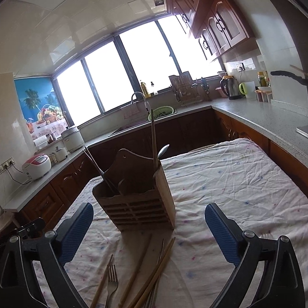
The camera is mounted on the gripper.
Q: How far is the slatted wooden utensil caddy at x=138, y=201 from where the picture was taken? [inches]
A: 10.5 in
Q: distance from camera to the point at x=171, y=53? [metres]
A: 1.723 m
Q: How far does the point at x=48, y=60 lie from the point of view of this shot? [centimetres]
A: 143.7 cm
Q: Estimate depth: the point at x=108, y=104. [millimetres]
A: 2164 mm
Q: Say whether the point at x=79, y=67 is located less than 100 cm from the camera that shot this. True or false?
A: false
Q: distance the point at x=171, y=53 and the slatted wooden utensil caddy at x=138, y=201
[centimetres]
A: 213.6 cm
